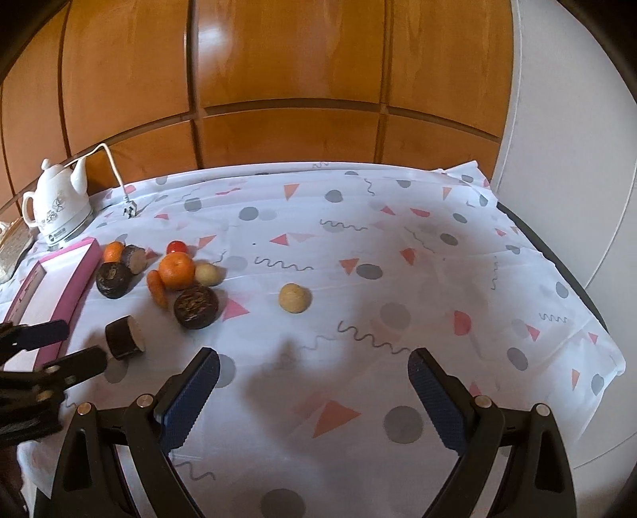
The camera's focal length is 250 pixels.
What's the minimum gripper opening that fits around the small pale round fruit at pixel <295, 299>? In mm, please.
Answer:
roughly 29 millimeters
Quick one: the cherry tomato or the small pale round fruit at pixel <295, 299>, which is farther out from the camera?
Answer:
the cherry tomato
